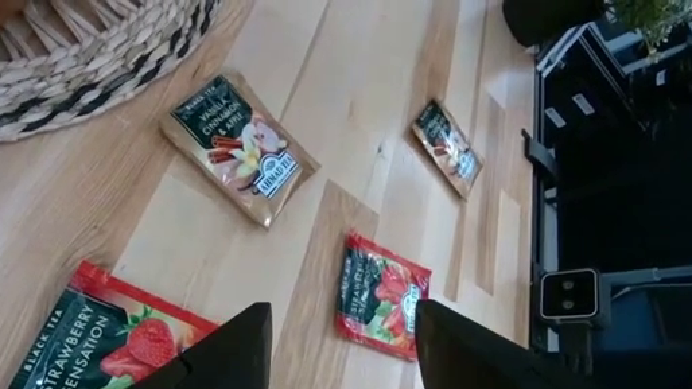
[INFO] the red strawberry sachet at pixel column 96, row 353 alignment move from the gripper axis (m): 0.09 left and 0.04 down
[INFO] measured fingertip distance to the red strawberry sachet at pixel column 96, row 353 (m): 0.11
